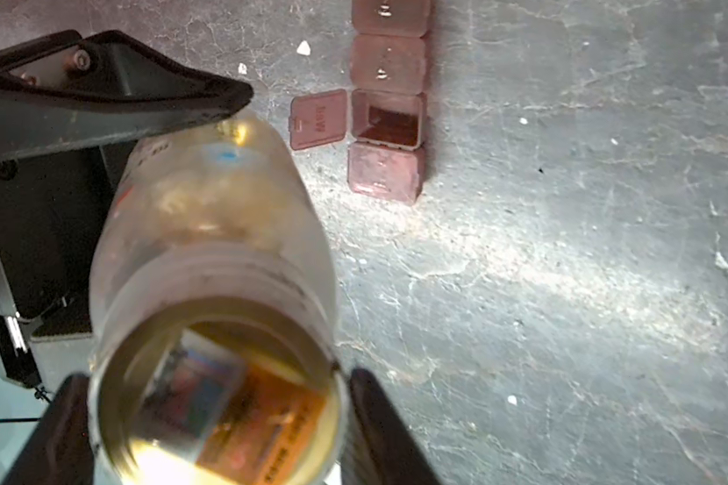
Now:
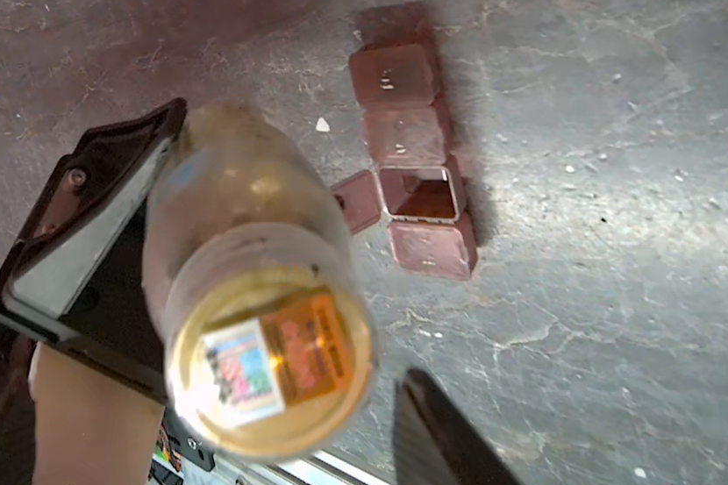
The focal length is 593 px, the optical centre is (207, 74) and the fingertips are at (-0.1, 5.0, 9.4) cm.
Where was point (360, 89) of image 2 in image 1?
[356, 14]
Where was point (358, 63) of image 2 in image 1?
out of view
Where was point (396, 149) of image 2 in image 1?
[377, 74]
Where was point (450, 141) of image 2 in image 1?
[427, 77]
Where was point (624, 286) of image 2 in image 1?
[543, 231]
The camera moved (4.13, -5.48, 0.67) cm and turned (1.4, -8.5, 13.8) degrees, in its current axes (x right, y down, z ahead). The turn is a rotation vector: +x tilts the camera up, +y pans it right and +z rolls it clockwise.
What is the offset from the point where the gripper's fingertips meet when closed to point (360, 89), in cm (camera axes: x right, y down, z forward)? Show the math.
Same point in image 1: (356, 14)
Lens distortion: small
Without the rotation = (356, 14) rotated by (-1.4, 8.5, -13.8) degrees = (434, -20)
Disparity in y = -20 - 89 = -109 px
Pixels from centre = -20 - 74 = -94 px
Depth = (focal length · move down - pixels from centre · move ahead) / disparity = (593 · (-5.48) - (-94) · 0.67) / (-109) = (-3249.64 - (-62.98)) / (-109) = -3186.66 / (-109) = 29.2 cm
Right of the camera = (x - centre x) · depth / focal length = (360 - 207) · 29.2 / 593 = 7.5 cm
Down from the camera = (y - centre y) · depth / focal length = (89 - 74) · 29.2 / 593 = 0.7 cm
Offset = (right, down, depth) - fingertips = (7.5, 0.7, 29.2) - (-0.1, 5.0, 9.4) = (7.6, -4.3, 19.8) cm
Between the fingers? no
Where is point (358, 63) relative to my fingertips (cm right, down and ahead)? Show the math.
Same point in image 1: out of view, so can't triangulate
Depth ≈ 29.6 cm
Right of the camera = (x - centre x) · depth / focal length = (358 - 207) · 29.6 / 593 = 7.5 cm
Down from the camera = (y - centre y) · depth / focal length = (63 - 74) · 29.6 / 593 = -0.5 cm
Offset = (right, down, depth) - fingertips = (7.5, -0.5, 29.6) - (-0.1, 5.0, 9.4) = (7.6, -5.5, 20.2) cm
Between the fingers? no
